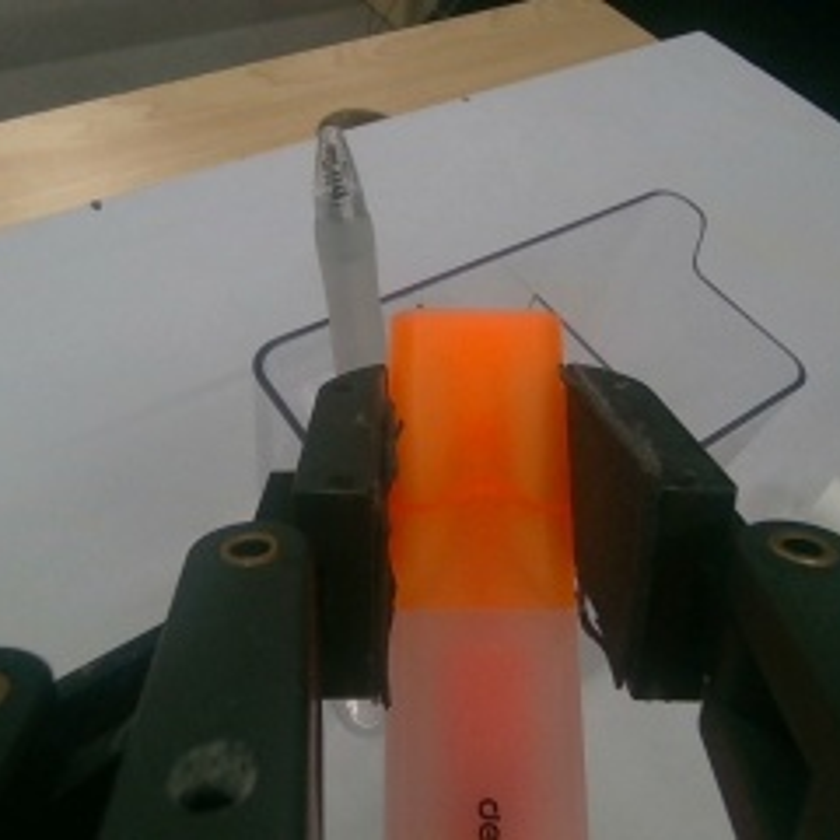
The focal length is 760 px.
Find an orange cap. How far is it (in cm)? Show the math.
Location: (477, 498)
Edge pixels: (481, 313), (481, 607)
Apparent size = 607 - 313 = 294 px
Physical size ≈ 4.1 cm
Depth = focal length · physical size / apparent size = 760 · 4.1 / 294 = 10.6 cm
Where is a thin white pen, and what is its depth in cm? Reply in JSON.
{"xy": [344, 225], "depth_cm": 14.1}
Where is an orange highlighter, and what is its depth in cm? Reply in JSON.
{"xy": [484, 750], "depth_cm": 8.8}
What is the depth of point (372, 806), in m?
0.197
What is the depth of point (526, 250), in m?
0.183
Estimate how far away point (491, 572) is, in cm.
9.4
